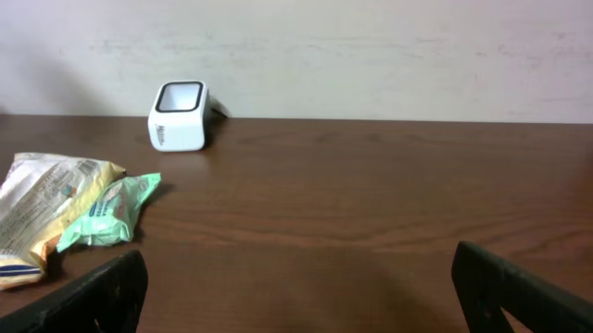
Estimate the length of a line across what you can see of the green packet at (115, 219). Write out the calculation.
Actual size ≈ 5.8 cm
Opposite edges: (96, 200), (133, 236)
Size in the image = √((133 − 96)² + (236 − 200)²) = 52 px
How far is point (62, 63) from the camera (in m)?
0.589
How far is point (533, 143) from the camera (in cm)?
50.4
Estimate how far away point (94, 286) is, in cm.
7.3
